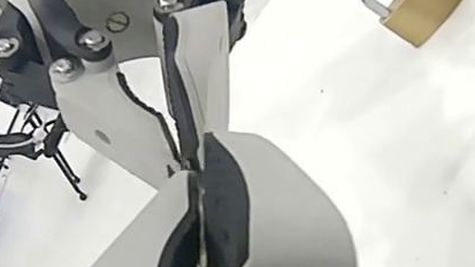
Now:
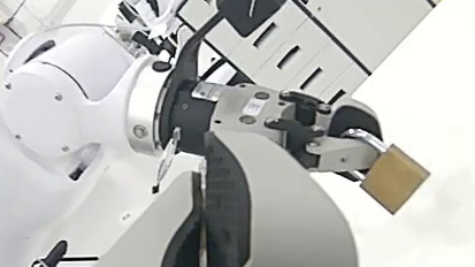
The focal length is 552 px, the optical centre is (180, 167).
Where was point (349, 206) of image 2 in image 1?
[357, 30]
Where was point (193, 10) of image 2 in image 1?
out of view
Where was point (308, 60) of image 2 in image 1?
out of view
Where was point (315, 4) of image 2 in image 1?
out of view
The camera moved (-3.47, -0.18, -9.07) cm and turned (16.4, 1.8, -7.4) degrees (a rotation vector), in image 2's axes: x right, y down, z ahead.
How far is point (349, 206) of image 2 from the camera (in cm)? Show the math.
Same point in image 1: (357, 30)
Lens distortion: small
Without the rotation = (357, 30) rotated by (-16.4, -1.8, 7.4) degrees = (340, 213)
Disparity in x = 340 − 349 = -9 px, too small to triangulate
Depth by eye ≈ 54.2 cm
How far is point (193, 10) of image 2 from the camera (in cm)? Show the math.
Same point in image 1: out of view, so can't triangulate
Depth by eye ≈ 207.7 cm
